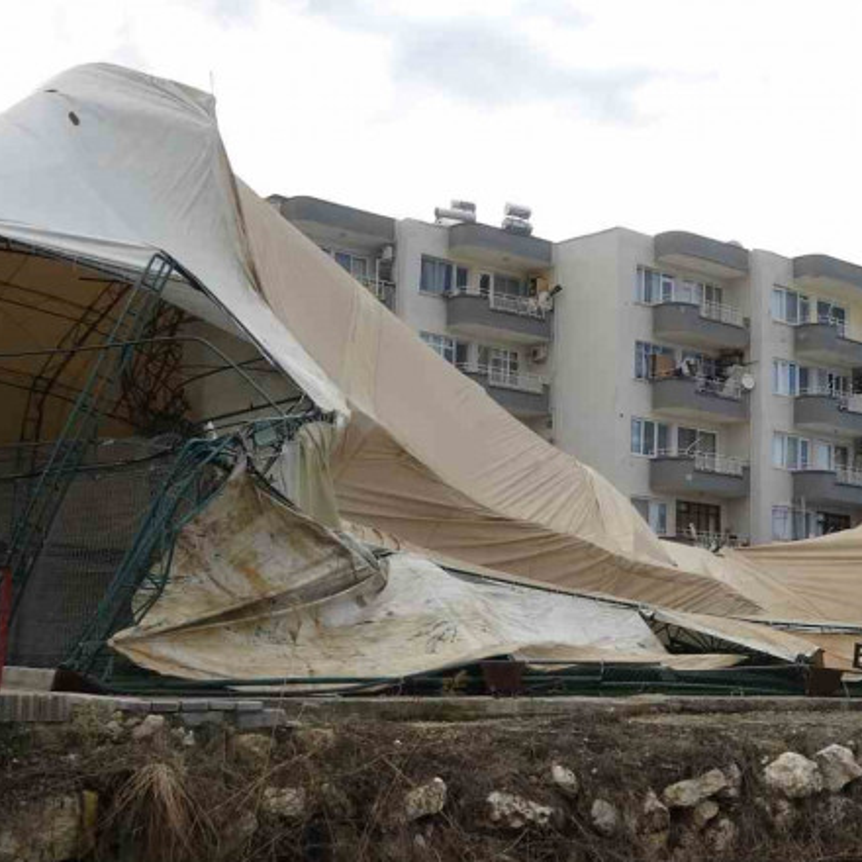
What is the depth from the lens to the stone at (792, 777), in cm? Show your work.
Edge pixels: (760, 775), (823, 775)
Real span across the line of sight ≈ 34.5 cm
Span in the image = 823 - 760 = 63 px
Focal length ≈ 1480 px
Depth = focal length * real span / span in the image = 1480 * 34.5 / 63 = 810.5 cm
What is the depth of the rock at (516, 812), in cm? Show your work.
Edge pixels: (485, 800), (556, 818)
Real span across the line of sight ≈ 35.5 cm
Span in the image = sqrt((556 - 485)^2 + (818 - 800)^2) = 73 px
Depth = focal length * real span / span in the image = 1480 * 35.5 / 73 = 719.7 cm
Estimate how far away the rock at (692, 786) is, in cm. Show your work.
Edge pixels: (663, 802), (729, 779)
Real span across the line of sight ≈ 37.2 cm
Span in the image = sqrt((729 - 663)^2 + (802 - 779)^2) = 70 px
Depth = focal length * real span / span in the image = 1480 * 37.2 / 70 = 786.5 cm
